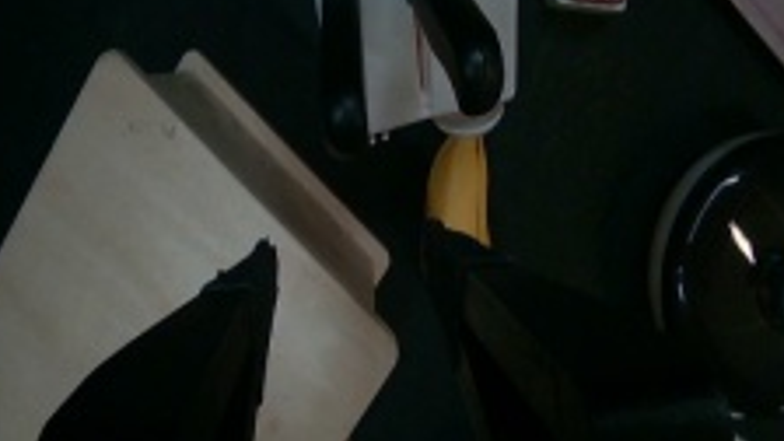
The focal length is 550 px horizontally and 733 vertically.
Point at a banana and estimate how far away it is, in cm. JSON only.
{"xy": [460, 173], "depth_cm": 29.5}
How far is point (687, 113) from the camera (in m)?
0.31
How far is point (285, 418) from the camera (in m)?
0.23
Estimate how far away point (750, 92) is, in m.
0.31
